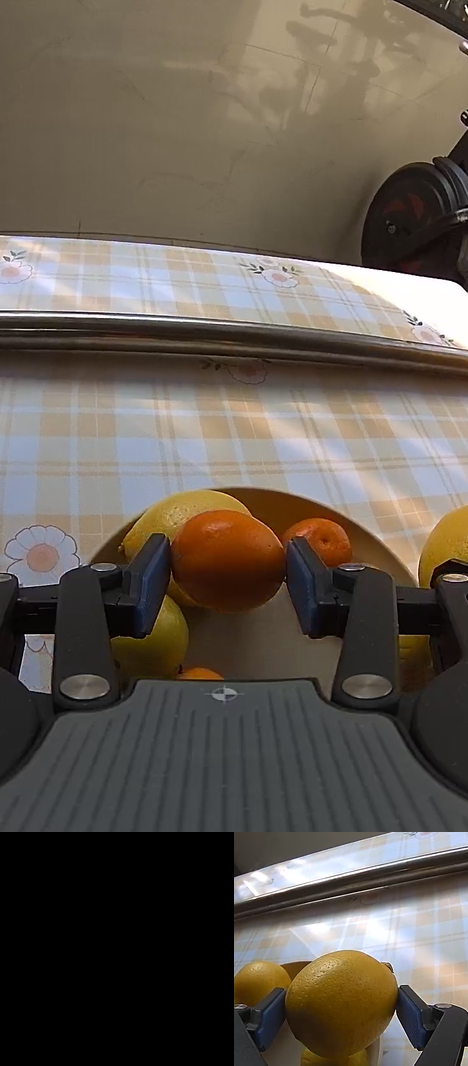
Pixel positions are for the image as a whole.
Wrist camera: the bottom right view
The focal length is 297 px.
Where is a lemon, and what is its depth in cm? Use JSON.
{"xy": [341, 1003], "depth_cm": 11.1}
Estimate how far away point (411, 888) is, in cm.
35.8
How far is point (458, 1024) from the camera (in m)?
0.082
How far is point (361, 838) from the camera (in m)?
1.607
